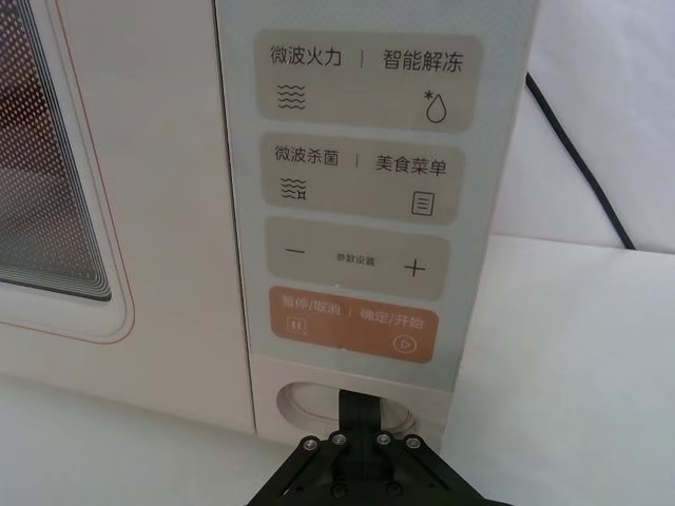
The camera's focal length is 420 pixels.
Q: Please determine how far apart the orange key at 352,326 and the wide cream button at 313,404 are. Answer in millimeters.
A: 56 mm
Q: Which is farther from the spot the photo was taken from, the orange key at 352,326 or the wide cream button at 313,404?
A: The wide cream button
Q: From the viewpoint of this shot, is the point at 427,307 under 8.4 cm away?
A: No
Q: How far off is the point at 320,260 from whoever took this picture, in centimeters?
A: 13.5 cm
